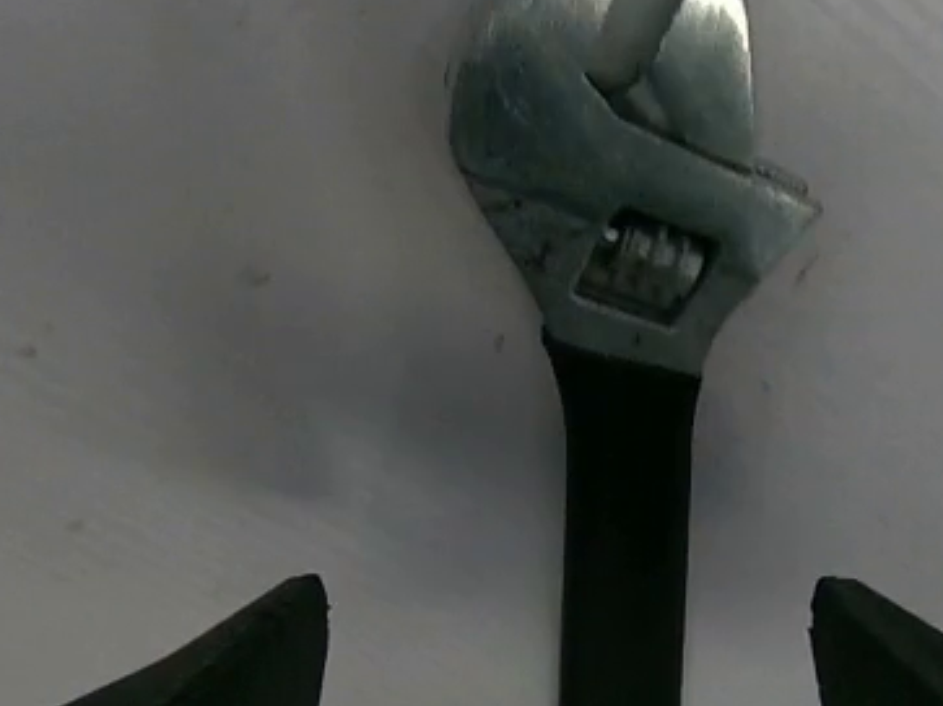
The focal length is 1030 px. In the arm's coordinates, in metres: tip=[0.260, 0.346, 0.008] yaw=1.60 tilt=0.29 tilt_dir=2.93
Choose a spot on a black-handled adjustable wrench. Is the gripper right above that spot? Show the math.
Black-handled adjustable wrench: at (616, 465)
Where the gripper would land: (556, 519)
Error right in the image ≈ 0.009 m
Error up in the image ≈ 0.012 m
Image right, in the arm's axes = (cos(yaw), sin(yaw)) = (cos(1.60), sin(1.60)) = (-0.029, 1.000)
Image up, in the arm's axes = (-sin(yaw), cos(yaw)) = (-1.000, -0.029)
Move = error right · image right + error up · image up = 0.009 · (-0.029, 1.000) + 0.012 · (-1.000, -0.029) = (-0.012, 0.009) m
Target = tip + move = (0.260, 0.346) + (-0.012, 0.009) = (0.248, 0.355) m
Distance to move = √((-0.012)² + 0.009²) = 0.015 m
Lined up (within 0.02 m)? 0.015 < 0.02, so yes
